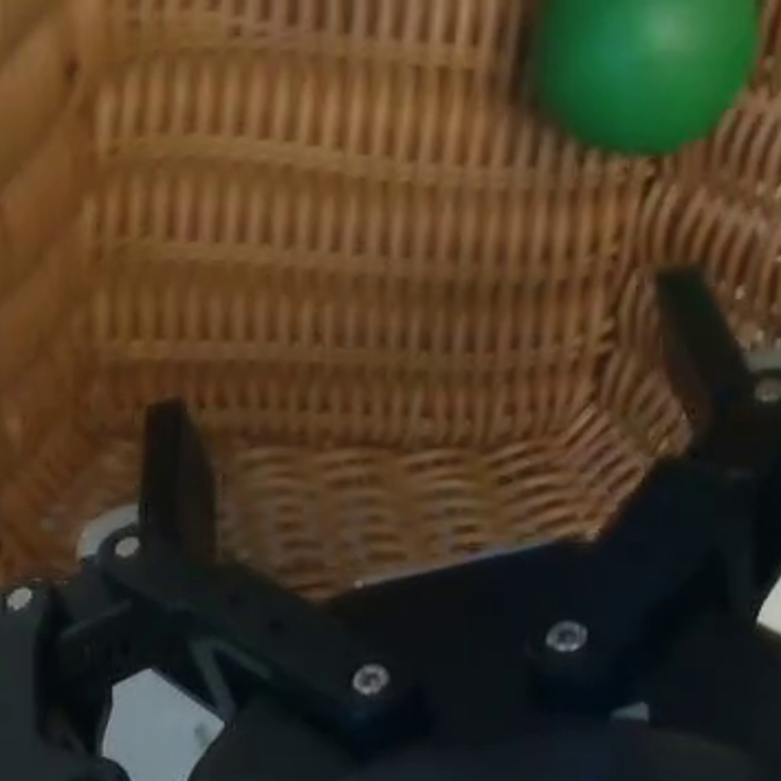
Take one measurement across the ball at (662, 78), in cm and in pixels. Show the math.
Physical size ≈ 4.3 cm
Endpoints: (529, 78), (751, 78)
Size in the image = 751 - 529 = 222 px
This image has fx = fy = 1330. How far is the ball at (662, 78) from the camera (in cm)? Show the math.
Depth = focal length · physical size / size in the image = 1330 · 4.3 / 222 = 25.8 cm
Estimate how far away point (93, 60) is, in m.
0.281
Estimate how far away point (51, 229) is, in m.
0.289
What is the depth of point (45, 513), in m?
0.323
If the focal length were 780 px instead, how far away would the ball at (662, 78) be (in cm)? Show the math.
Depth = focal length · physical size / size in the image = 780 · 4.3 / 222 = 15.1 cm
